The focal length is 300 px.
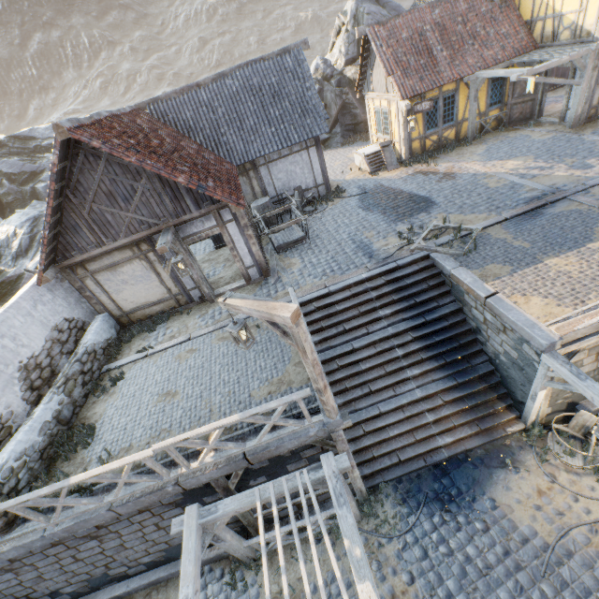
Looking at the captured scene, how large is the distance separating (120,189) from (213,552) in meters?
9.61

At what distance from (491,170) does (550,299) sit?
782cm

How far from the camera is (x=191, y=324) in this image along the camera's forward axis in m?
10.0

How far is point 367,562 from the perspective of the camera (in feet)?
14.6

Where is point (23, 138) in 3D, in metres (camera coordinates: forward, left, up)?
(22.05, 20.29, 11.88)

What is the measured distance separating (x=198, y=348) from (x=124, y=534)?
453 centimetres

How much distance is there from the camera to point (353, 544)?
15.3 ft

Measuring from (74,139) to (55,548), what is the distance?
9316 mm

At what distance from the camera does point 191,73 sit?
59312mm

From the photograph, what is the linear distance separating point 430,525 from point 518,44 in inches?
748

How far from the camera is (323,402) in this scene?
5715 mm

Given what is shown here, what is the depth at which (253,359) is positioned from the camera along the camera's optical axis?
7961 millimetres

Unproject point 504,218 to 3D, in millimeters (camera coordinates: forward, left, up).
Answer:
(9430, -6468, 2549)

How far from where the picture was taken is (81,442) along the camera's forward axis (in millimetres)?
7289

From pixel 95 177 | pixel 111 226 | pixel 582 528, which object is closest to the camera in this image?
pixel 582 528

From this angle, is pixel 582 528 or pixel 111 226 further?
pixel 111 226

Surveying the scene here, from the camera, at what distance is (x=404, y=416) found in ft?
26.6

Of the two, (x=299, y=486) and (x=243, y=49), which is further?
(x=243, y=49)

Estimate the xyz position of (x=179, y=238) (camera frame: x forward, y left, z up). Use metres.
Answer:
(9.29, 3.73, 1.90)

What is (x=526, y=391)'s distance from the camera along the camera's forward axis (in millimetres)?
7246

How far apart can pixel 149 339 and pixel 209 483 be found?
5.38m

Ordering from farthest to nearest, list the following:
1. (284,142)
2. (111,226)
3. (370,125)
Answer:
1. (370,125)
2. (284,142)
3. (111,226)

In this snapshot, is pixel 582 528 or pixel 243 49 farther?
pixel 243 49
